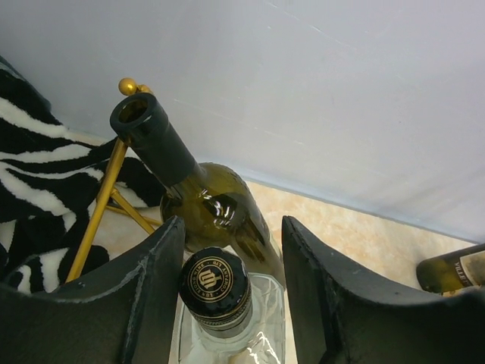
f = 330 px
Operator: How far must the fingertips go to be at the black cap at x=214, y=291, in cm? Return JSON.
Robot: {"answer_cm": 4.0}
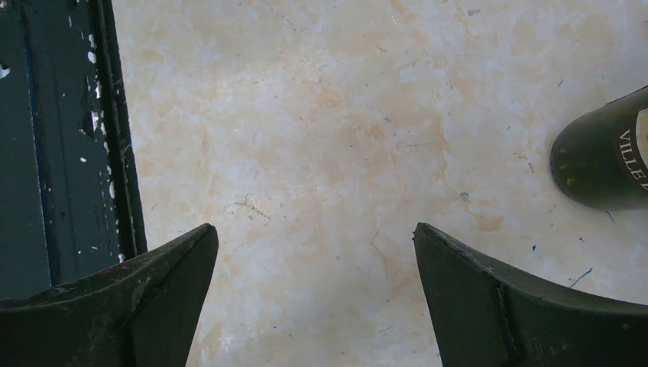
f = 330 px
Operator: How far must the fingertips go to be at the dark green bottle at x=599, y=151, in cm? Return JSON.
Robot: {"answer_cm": 18.3}
